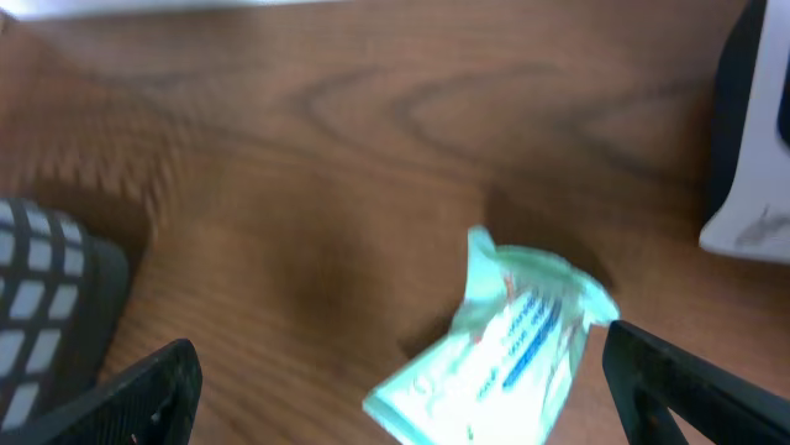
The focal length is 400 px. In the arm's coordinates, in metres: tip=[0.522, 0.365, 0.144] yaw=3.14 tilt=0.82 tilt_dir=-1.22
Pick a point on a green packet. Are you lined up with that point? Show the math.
Green packet: at (478, 393)
Going straight down, the gripper lands at: (468, 364)
Gap right in the image: about 0.004 m
Gap up in the image: about -0.012 m
Image right, in the arm's axes = (cos(yaw), sin(yaw)) = (cos(3.14), sin(3.14)) = (-1.000, 0.002)
Image up, in the arm's axes = (-sin(yaw), cos(yaw)) = (-0.002, -1.000)
Move = gap right * image right + gap up * image up = 0.004 * (-1.000, 0.002) + (-0.012) * (-0.002, -1.000) = (-0.004, 0.012) m
New position = tip + move = (0.522, 0.365) + (-0.004, 0.012) = (0.518, 0.377) m
Length of the move = sqrt((-0.004)^2 + 0.012^2) = 0.013 m
Lined up (within 0.02 m)? 0.013 < 0.02, so yes
